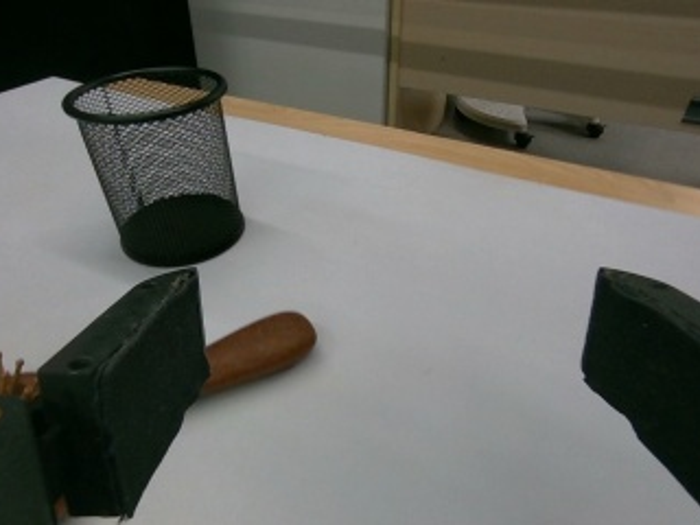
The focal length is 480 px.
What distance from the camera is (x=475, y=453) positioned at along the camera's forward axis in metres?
0.202

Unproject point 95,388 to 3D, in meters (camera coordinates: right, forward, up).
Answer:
(-0.034, 0.063, -0.017)

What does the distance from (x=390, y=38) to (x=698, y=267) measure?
1295 mm

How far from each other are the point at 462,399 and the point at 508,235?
0.149 metres

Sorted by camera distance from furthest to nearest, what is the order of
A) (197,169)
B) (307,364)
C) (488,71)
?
(488,71) > (197,169) > (307,364)

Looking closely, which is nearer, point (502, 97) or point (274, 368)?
point (274, 368)

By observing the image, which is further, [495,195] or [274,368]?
[495,195]

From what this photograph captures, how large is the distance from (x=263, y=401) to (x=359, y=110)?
144.3 centimetres

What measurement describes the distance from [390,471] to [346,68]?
146.3cm

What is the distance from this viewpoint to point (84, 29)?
1.124 m

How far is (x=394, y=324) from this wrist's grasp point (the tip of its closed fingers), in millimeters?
154

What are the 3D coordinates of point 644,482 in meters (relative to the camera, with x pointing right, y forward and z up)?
(0.120, 0.192, -0.090)

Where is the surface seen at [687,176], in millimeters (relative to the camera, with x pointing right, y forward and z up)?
(1185, 1652, 303)

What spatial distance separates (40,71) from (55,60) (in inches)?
1.93

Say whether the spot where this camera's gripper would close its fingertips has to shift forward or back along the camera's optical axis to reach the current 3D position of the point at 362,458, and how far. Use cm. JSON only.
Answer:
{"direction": "forward", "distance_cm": 8.8}

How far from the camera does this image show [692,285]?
288 millimetres

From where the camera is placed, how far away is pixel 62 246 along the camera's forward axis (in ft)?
1.050

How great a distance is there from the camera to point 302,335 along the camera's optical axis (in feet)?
0.767

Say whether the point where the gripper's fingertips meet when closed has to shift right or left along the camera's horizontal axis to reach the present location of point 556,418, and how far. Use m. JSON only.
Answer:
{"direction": "right", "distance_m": 0.085}

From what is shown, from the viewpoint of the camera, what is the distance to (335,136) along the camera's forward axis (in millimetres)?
504

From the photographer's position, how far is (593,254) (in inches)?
12.35

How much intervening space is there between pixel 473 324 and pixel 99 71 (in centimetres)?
127.4

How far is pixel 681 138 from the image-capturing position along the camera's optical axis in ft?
6.229

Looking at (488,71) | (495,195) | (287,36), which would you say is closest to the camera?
(495,195)

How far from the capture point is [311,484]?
0.628 ft

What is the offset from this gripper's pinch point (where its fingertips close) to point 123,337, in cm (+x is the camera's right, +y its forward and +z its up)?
(-4.3, -4.1, -0.3)

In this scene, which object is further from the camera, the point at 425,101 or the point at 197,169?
the point at 425,101
